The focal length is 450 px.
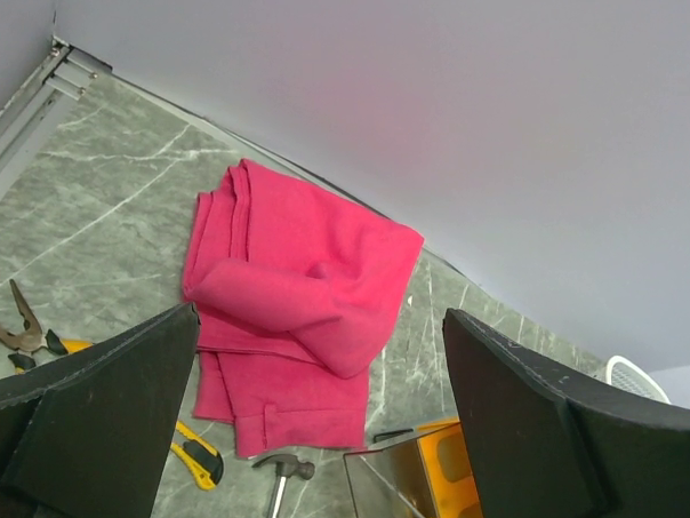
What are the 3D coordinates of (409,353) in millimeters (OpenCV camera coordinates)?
(92, 135, 636)

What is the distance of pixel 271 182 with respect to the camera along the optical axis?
0.548m

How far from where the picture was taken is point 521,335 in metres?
0.814

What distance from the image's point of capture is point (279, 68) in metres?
0.515

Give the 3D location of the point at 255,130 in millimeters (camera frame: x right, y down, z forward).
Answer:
(-122, -174, 608)

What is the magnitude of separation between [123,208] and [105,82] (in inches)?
6.62

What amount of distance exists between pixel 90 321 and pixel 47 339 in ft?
0.135

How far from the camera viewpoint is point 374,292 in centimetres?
57.2

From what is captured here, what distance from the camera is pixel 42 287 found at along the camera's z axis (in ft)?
1.325

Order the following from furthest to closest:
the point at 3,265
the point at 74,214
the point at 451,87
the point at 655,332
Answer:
the point at 655,332, the point at 451,87, the point at 74,214, the point at 3,265

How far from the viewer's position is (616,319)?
2.691ft

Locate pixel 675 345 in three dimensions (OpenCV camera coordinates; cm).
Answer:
(63.4, 16.7, 85.6)

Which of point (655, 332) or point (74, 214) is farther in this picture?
point (655, 332)

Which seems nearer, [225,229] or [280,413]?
[280,413]

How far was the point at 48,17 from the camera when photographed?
481mm

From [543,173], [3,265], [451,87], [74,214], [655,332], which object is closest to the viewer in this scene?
[3,265]

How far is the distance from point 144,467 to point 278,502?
388mm

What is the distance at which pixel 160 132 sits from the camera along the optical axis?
541 millimetres

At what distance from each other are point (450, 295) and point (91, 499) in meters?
0.692

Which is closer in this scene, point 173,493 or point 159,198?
point 173,493

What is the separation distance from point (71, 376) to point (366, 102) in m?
0.507

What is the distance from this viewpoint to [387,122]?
1.829ft

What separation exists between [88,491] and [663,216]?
2.322 ft
